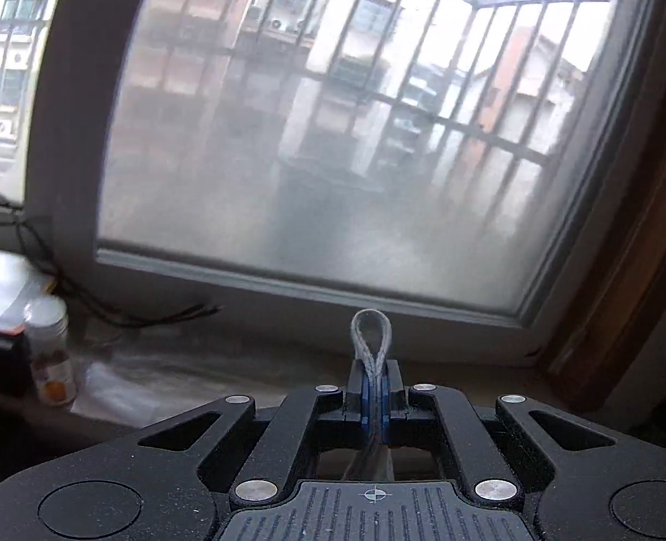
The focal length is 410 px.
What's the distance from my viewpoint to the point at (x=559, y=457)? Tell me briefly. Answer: About 6.1 cm.
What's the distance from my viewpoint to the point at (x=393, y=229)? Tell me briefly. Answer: About 44.1 cm.
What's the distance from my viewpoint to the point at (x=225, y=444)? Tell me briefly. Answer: About 7.5 cm.
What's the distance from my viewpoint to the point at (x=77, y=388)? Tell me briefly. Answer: About 27.8 cm.
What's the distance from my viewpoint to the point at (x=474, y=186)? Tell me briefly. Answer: About 43.8 cm.
